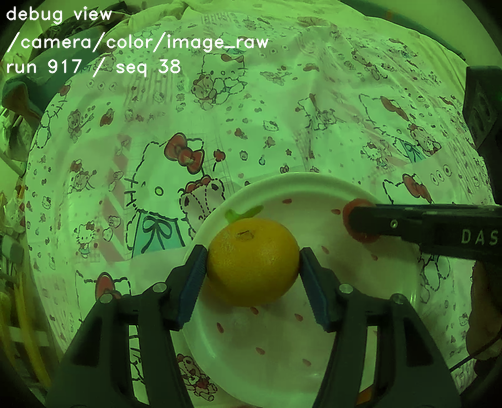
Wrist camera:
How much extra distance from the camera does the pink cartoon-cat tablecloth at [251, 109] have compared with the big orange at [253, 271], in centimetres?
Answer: 10.8cm.
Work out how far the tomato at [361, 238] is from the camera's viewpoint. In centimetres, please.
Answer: I'd say 12.8cm.
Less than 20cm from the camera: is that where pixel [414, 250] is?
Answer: yes
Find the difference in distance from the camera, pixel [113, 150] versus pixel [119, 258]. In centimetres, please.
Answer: The gap is 5.6cm.
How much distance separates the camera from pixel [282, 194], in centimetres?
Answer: Maybe 16.4cm.
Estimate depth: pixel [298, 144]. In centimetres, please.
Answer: The camera is 18.4cm from pixel [298, 144].
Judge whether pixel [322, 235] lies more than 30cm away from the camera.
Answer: no
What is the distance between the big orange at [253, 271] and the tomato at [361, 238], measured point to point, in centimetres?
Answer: They're about 8.9cm apart.
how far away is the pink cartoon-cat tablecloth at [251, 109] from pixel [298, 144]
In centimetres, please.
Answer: Around 7.0cm.
